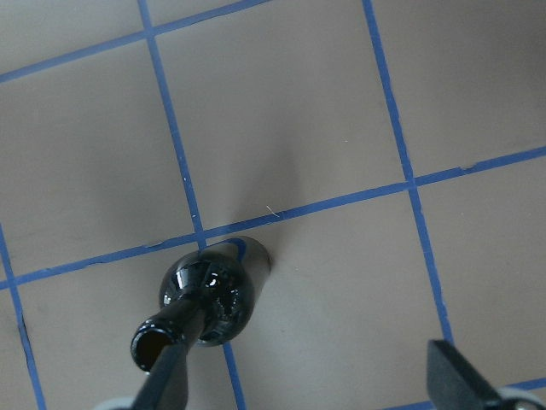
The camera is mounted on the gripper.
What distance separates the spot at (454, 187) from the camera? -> roughly 42.3cm
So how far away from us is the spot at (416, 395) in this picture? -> roughly 43.1cm
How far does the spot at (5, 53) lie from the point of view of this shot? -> roughly 46.7cm
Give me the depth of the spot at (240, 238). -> roughly 42.9cm
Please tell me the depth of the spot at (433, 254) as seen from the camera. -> roughly 42.7cm
